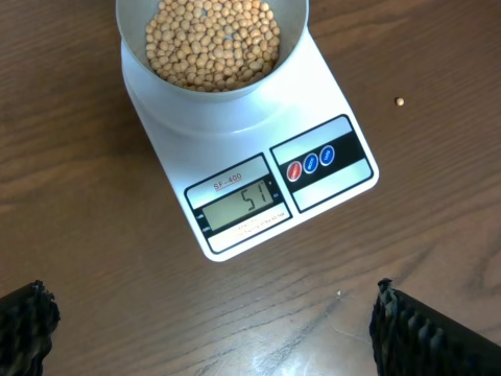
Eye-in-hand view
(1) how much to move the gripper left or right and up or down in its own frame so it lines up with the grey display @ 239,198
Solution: 0.017 meters right; 0.049 meters down
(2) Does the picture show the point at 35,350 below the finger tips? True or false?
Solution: true
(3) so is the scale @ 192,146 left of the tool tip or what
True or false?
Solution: true
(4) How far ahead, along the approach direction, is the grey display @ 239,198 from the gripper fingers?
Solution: 0.158 meters
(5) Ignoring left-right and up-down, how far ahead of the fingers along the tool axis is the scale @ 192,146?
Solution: 0.174 meters
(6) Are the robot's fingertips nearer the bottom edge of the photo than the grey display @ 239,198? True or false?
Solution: true
